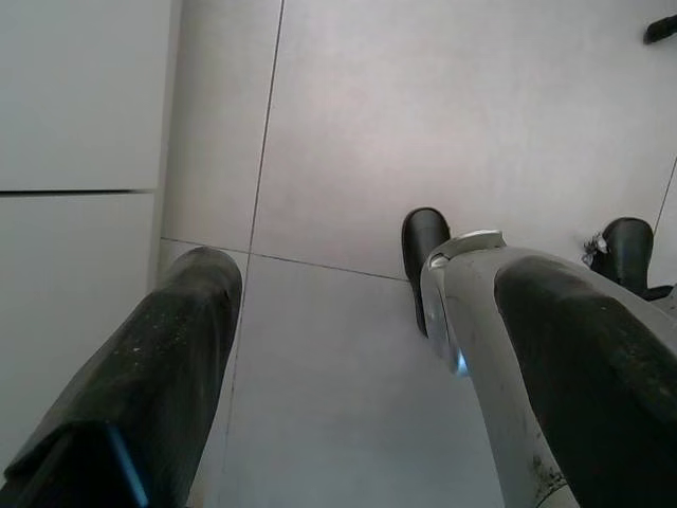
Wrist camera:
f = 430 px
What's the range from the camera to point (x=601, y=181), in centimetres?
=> About 59.3 centimetres
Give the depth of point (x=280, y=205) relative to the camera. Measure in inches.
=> About 24.7 inches
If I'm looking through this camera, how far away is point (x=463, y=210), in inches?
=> About 24.0 inches
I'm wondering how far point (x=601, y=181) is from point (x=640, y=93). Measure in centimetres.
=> About 12.4 centimetres
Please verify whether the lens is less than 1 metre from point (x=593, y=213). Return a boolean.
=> True
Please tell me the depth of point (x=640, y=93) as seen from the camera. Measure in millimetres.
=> About 577 millimetres
